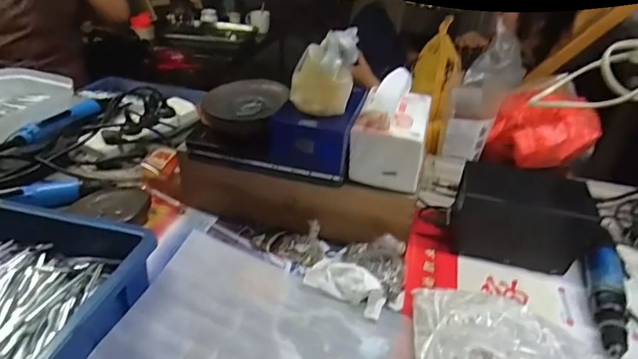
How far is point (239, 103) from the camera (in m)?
0.575
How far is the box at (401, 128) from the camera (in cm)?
57.0
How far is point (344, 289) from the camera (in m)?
0.499
